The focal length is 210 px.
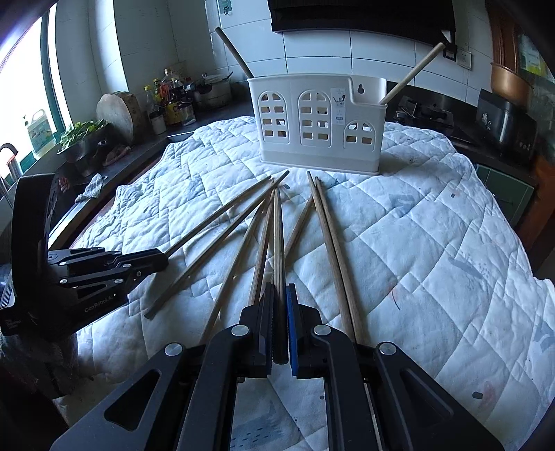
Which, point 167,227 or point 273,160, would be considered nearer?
point 167,227

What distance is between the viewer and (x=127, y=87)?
25.02 inches

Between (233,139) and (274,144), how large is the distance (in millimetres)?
180

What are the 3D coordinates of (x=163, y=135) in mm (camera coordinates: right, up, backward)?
(-471, 423, -734)

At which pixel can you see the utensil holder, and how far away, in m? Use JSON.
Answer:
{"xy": [317, 125], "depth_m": 0.258}

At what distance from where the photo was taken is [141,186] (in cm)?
35.6

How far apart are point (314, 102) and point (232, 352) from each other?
0.279m

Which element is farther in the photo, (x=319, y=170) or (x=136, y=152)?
(x=136, y=152)

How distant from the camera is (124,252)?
22.8cm

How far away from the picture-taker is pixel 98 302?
98 mm

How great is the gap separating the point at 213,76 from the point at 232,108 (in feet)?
0.746

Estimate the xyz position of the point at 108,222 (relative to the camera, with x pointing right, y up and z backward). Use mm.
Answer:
(-293, 24, -288)

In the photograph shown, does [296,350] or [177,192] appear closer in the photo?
[296,350]

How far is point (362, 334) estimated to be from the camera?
0.441ft

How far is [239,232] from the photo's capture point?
225mm

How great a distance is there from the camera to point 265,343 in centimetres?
7.2

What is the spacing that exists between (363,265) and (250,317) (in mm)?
128

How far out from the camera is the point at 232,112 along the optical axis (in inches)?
30.73
